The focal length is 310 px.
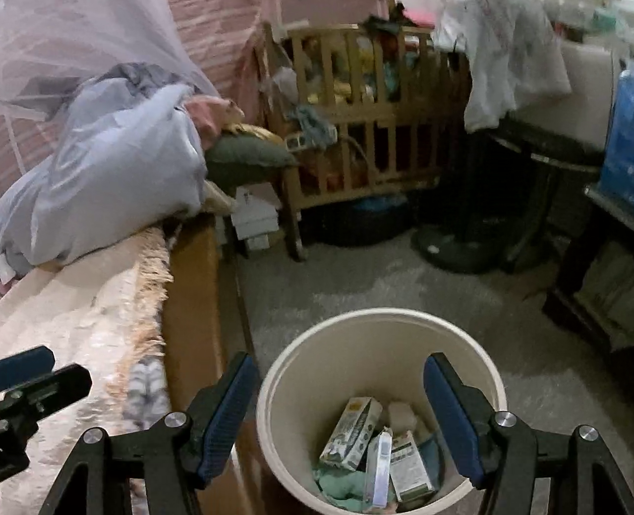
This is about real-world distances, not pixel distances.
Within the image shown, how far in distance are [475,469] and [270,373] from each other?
0.971 ft

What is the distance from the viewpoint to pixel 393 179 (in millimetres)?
1090

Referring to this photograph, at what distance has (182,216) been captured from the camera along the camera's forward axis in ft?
1.479

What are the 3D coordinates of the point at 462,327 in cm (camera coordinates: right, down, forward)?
(41.5, 19.6, 78.8)

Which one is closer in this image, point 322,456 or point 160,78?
point 322,456

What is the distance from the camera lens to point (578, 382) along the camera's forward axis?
53.9 centimetres

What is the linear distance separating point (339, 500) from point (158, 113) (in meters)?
0.619

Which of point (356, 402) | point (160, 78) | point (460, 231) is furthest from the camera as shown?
point (460, 231)

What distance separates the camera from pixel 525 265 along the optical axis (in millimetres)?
951

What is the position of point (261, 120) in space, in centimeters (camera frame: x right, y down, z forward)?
(-26.0, -63.7, 131.1)

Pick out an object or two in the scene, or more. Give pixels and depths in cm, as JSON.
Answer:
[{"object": "fringed bed", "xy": [84, 304], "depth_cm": 34.9}]

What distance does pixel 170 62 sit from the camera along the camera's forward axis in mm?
483

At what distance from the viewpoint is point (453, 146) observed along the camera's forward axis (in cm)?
106.4

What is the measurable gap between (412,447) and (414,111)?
1.014 metres

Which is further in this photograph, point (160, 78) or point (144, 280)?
point (160, 78)

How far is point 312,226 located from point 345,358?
0.809 m

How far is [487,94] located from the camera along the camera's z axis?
661mm

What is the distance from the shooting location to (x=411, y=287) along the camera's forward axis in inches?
37.77
